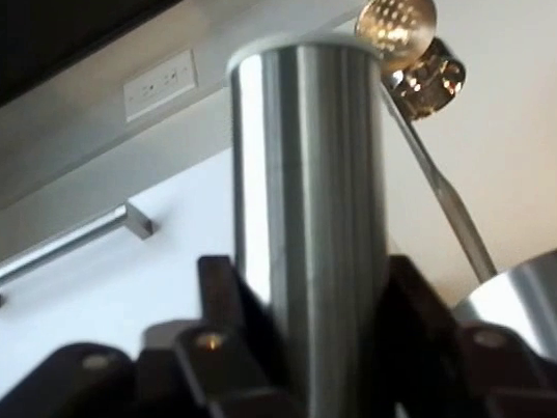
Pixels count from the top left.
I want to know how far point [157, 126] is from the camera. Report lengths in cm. 112.1
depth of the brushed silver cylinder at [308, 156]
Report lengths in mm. 152
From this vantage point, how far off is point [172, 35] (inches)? 44.6
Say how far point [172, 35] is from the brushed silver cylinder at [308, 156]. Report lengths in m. 1.025
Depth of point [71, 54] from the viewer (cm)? 109.0
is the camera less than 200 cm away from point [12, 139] Yes.
